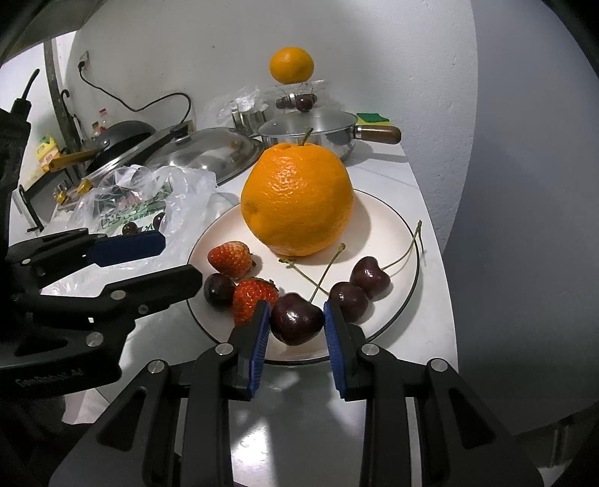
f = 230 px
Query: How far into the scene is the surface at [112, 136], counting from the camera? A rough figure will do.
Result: About 0.47 m.
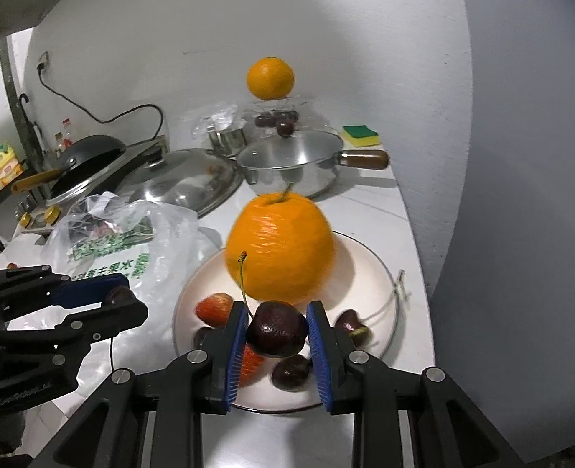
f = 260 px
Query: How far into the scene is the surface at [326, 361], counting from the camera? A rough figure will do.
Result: About 0.08 m.
